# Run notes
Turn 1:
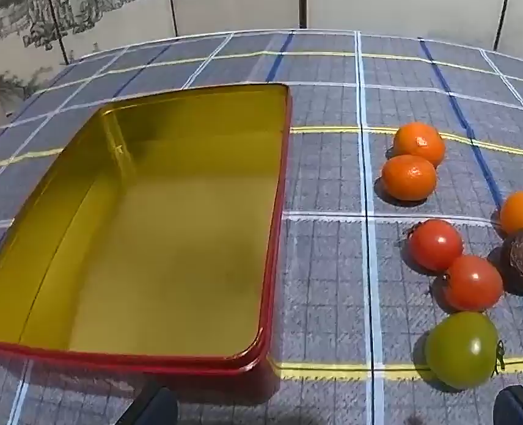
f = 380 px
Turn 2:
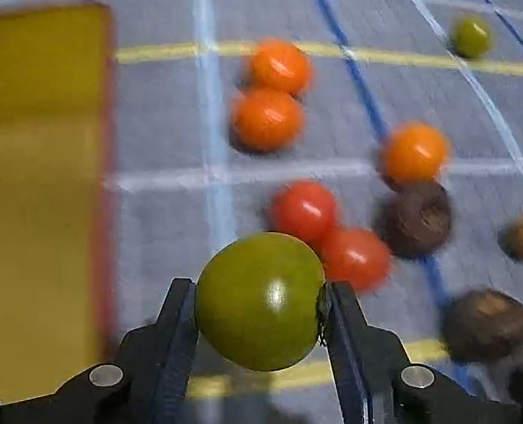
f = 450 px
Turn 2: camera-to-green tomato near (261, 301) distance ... 10.6 centimeters
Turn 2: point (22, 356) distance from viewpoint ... 17.0 centimeters
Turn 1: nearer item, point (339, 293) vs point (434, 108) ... Point (339, 293)
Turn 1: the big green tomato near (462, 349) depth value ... 13.8 centimeters
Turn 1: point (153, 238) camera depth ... 25.4 centimeters
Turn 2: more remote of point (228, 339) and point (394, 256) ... Point (394, 256)
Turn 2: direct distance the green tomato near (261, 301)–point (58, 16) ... 23.4 centimeters
